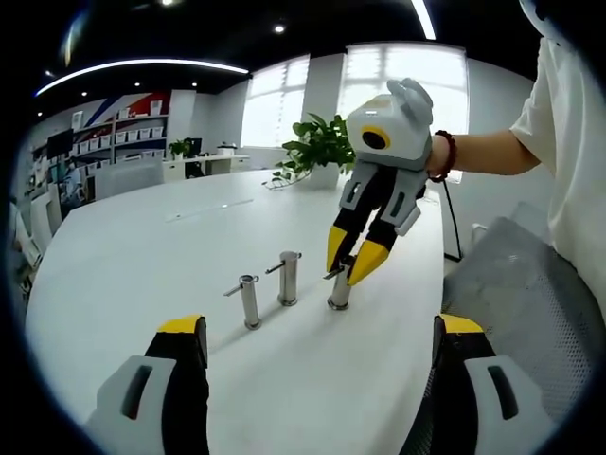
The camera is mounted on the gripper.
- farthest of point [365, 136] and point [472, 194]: point [472, 194]
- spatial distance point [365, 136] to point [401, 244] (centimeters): 33.4
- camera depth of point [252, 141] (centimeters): 363.8
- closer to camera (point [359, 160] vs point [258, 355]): point [258, 355]
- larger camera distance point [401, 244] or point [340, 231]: point [401, 244]
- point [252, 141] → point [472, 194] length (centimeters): 389.6
